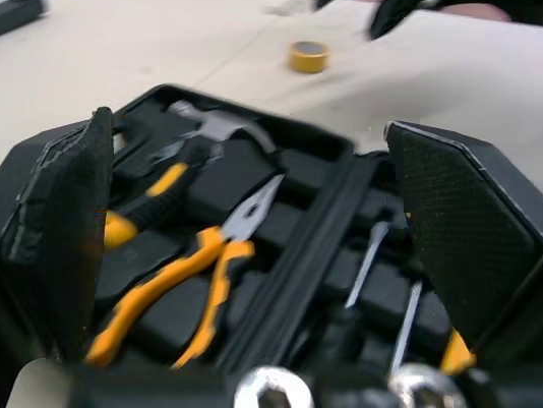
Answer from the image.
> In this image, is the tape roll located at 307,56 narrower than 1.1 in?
no
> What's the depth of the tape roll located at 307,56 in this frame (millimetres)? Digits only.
474
